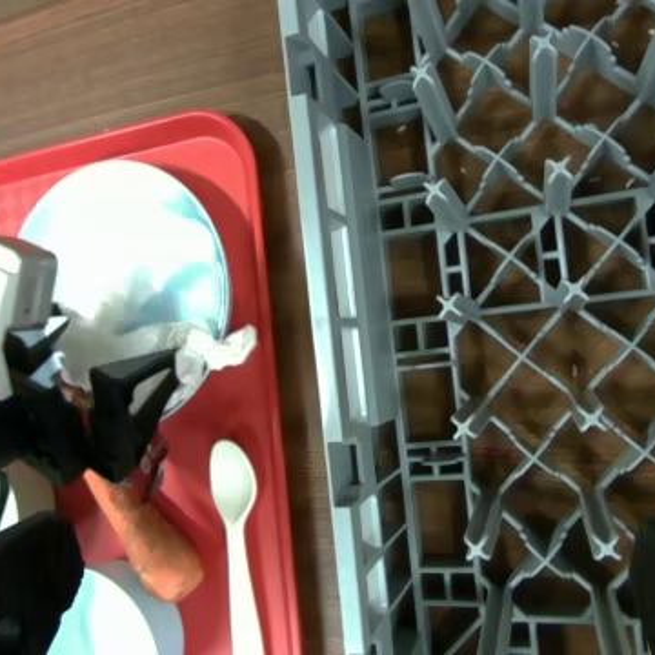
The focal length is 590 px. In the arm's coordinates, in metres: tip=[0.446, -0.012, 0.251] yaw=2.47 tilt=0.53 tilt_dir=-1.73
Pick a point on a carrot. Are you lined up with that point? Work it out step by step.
Carrot: pixel (161, 548)
Going straight down, the gripper lands at: (475, 402)
Gap right in the picture ~ -0.195 m
Gap up in the picture ~ -0.097 m
Picture right, in the arm's axes = (cos(yaw), sin(yaw)) = (cos(2.47), sin(2.47)) = (-0.783, 0.622)
Picture up, in the arm's axes = (-sin(yaw), cos(yaw)) = (-0.622, -0.783)
Move = gap right * picture right + gap up * picture up = -0.195 * (-0.783, 0.622) + (-0.097) * (-0.622, -0.783) = (0.213, -0.045) m
Target = tip + move = (0.446, -0.012) + (0.213, -0.045) = (0.659, -0.057) m
Distance to move = sqrt(0.213**2 + (-0.045)**2) = 0.218 m
Lined up (within 0.02 m)? 0.218 >= 0.02, so no
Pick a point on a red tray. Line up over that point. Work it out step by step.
Red tray: pixel (193, 144)
Going straight down, the gripper lands at: (475, 402)
Gap right in the picture ~ -0.189 m
Gap up in the picture ~ 0.169 m
Picture right, in the arm's axes = (cos(yaw), sin(yaw)) = (cos(2.47), sin(2.47)) = (-0.783, 0.622)
Picture up, in the arm's axes = (-sin(yaw), cos(yaw)) = (-0.622, -0.783)
Move = gap right * picture right + gap up * picture up = -0.189 * (-0.783, 0.622) + 0.169 * (-0.622, -0.783) = (0.043, -0.250) m
Target = tip + move = (0.446, -0.012) + (0.043, -0.250) = (0.489, -0.262) m
Distance to move = sqrt(0.043**2 + (-0.250)**2) = 0.254 m
Lined up before moving (within 0.02 m)? 0.254 >= 0.02, so no
